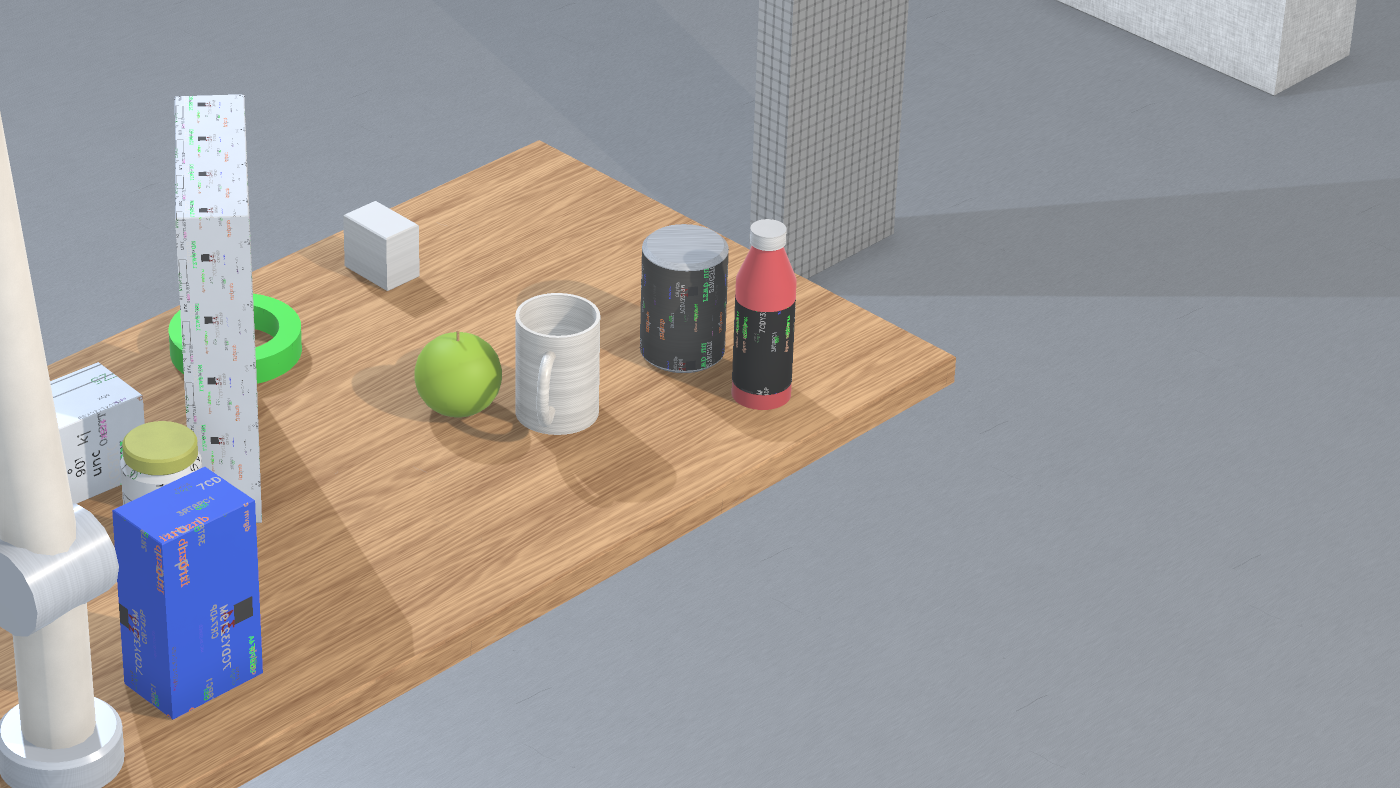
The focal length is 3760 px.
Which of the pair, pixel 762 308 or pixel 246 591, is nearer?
pixel 246 591

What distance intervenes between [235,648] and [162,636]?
7.3 cm

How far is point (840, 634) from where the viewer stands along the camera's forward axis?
3963 millimetres

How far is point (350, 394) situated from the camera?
3.197m

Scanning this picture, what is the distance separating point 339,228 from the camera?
463.6 cm

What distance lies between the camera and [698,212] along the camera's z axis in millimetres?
4693

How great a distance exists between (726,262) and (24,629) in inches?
31.27

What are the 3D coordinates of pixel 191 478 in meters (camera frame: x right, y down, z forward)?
(-0.379, 0.063, 2.801)

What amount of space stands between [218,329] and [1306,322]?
1.930 meters

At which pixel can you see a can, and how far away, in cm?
[683,298], 319.4 cm

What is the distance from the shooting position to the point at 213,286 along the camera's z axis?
290.9 cm

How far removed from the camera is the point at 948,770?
3777 millimetres

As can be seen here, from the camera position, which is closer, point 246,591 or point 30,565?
point 30,565

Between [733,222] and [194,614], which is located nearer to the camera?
[194,614]

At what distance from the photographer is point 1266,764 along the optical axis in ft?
12.464

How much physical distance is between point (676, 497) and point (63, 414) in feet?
1.641

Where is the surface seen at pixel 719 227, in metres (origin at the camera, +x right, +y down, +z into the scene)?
(0.024, -0.206, 4.664)

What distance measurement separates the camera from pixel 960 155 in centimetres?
483.3

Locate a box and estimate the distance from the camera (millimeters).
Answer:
(217,287), 2910 millimeters
